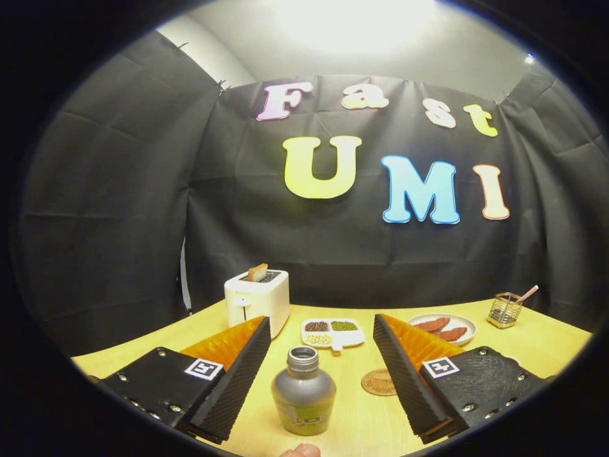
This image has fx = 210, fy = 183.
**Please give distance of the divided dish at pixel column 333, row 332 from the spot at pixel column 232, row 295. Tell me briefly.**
~245 millimeters

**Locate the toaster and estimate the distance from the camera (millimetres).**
column 257, row 301, 371 millimeters

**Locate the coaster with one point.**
column 379, row 381

